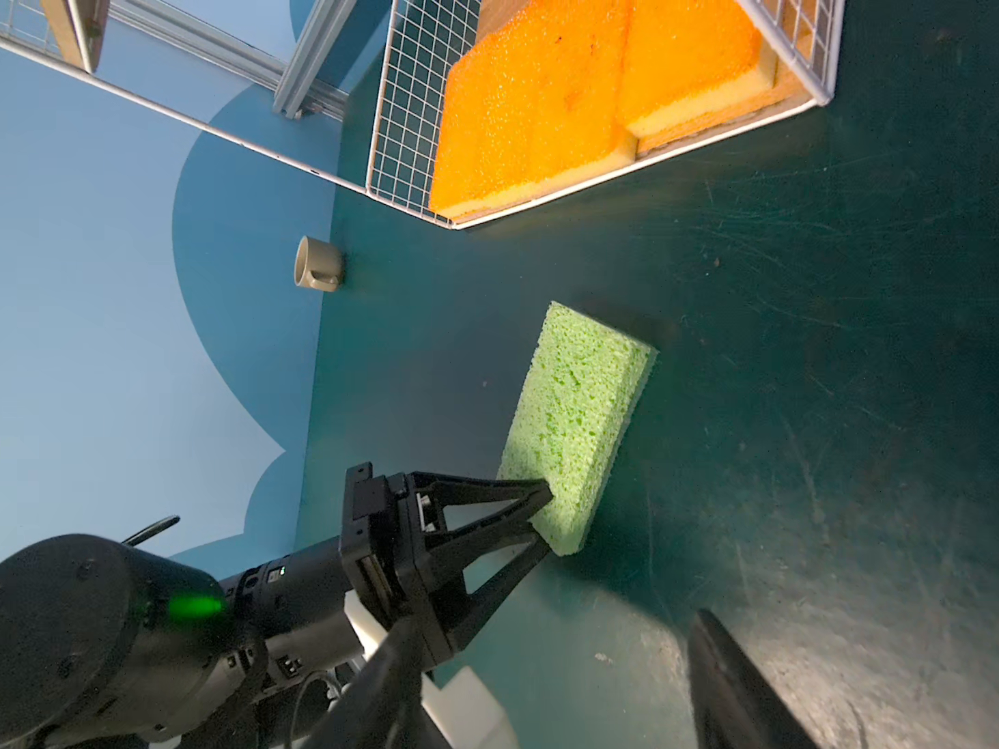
The left/right gap between the gripper fingers and the green sponge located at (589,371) measures 0.026m to the right.
In the gripper's forward direction, the gap from the tips to the green sponge measures 0.158m.
